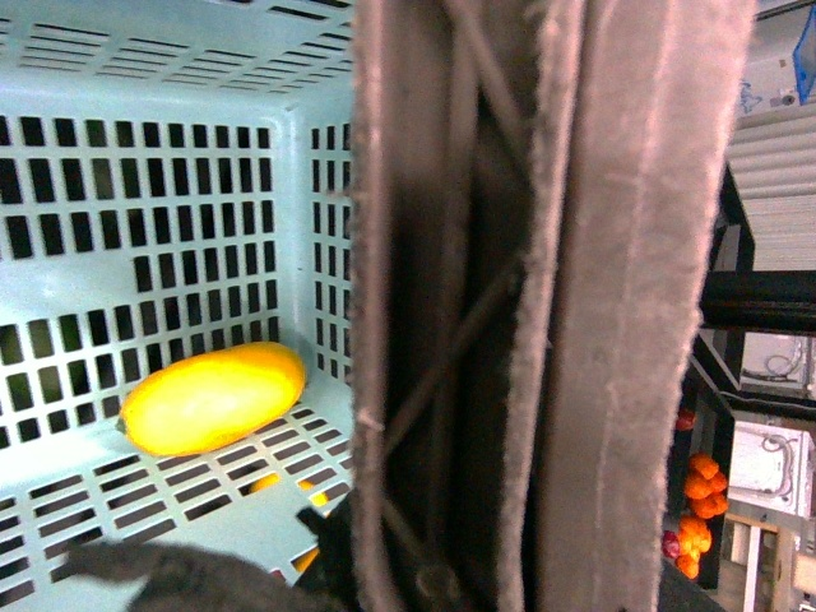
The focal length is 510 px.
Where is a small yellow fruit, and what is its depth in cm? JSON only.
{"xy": [199, 404], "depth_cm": 28.5}
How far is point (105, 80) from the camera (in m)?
0.244
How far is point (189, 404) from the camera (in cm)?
28.3
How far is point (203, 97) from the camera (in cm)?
27.9
